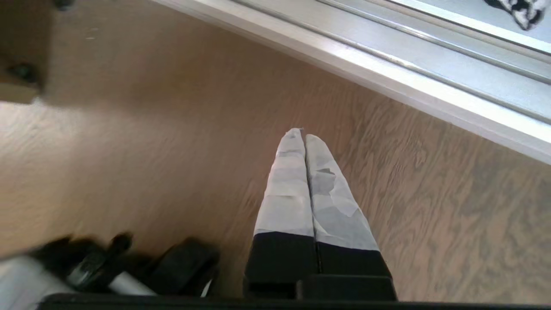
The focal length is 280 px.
Looking through the camera, the spot at pixel 391,252 is about 0.448m away.
By my estimate, the spot at pixel 371,156 is 0.448m from the camera.
Measured from the camera, the closer of the spot at pixel 484,23 and the spot at pixel 242,60 is the spot at pixel 484,23.
Between the spot at pixel 275,25 and the spot at pixel 465,46, the object deeper in the scene is the spot at pixel 275,25.
